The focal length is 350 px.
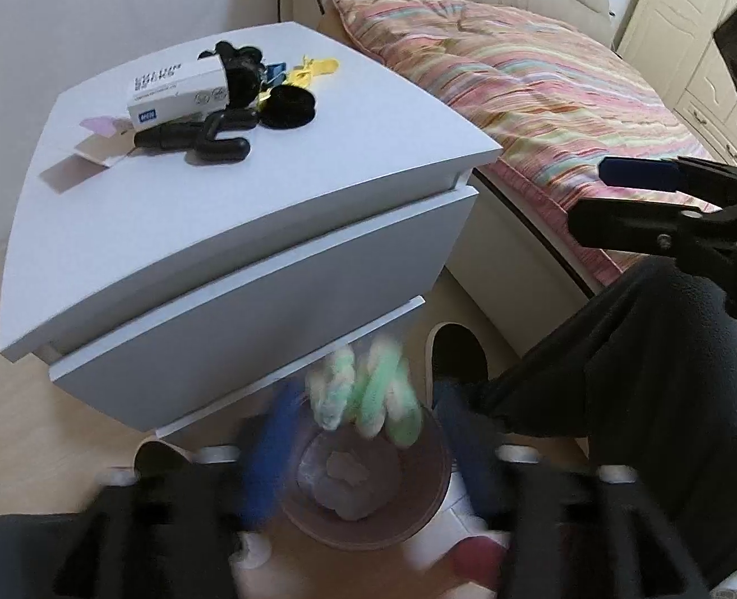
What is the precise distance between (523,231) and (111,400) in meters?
0.497

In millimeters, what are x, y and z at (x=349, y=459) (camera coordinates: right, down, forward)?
(-30, 254, 505)

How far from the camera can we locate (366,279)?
278 mm

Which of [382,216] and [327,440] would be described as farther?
[327,440]

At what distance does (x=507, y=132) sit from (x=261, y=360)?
1.381 feet

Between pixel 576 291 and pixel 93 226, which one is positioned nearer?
pixel 93 226

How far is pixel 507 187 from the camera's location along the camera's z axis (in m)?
0.432

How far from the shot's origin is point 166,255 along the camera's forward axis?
13.9 centimetres

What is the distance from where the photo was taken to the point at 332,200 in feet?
0.585

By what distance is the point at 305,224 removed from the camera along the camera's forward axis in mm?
197

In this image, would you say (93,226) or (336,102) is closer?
(93,226)

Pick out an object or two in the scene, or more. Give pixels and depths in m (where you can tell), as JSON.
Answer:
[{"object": "green-and-white wad", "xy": [367, 396]}, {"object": "brown bin", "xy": [429, 508], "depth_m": 0.330}]

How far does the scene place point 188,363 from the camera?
21.8 cm

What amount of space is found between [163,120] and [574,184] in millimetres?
429

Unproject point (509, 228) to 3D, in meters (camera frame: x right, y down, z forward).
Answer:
(0.202, -0.102, 0.461)

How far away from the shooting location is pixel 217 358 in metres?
0.240

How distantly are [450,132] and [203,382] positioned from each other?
0.271 metres

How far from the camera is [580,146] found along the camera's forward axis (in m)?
0.389
